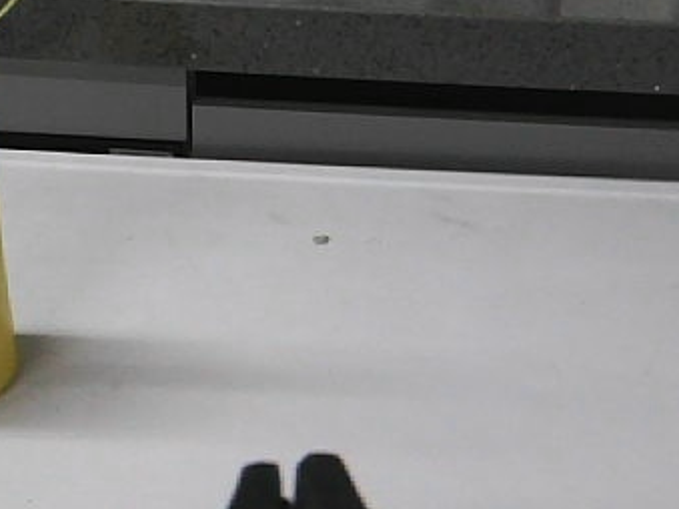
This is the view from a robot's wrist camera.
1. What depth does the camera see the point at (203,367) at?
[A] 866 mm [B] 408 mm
B
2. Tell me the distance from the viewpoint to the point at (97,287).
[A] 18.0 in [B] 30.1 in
A
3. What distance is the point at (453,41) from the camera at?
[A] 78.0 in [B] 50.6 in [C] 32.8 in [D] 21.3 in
D
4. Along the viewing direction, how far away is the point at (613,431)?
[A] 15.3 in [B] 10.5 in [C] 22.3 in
A
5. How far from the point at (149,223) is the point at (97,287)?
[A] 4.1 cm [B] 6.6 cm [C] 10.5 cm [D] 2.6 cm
B
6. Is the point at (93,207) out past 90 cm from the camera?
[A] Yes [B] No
B
